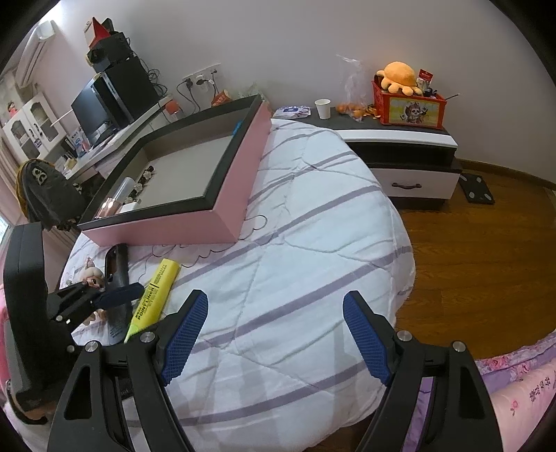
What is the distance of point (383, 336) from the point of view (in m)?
0.072

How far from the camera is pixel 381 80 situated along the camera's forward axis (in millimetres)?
685

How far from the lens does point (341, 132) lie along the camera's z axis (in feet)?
2.600

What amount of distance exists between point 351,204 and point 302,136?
13.9 centimetres

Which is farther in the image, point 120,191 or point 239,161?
point 120,191

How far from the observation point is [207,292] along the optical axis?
0.172 m

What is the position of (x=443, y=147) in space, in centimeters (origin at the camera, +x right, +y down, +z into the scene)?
(72.1, -38.4, 63.5)

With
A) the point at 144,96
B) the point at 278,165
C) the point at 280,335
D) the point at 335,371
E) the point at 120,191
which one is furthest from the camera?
the point at 144,96

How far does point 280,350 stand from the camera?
130mm

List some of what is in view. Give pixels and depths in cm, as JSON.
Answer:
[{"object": "bed", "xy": [312, 226], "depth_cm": 18.1}]

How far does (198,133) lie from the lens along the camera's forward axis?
0.338 m

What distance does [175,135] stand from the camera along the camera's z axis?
1.135 ft

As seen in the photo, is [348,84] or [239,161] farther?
[348,84]

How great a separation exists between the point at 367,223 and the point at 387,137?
0.769m

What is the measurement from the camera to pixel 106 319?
7.29 inches

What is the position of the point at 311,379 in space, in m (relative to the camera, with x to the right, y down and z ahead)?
(0.024, 0.091, 0.114)

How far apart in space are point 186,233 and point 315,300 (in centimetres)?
13.4

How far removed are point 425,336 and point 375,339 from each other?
861 mm
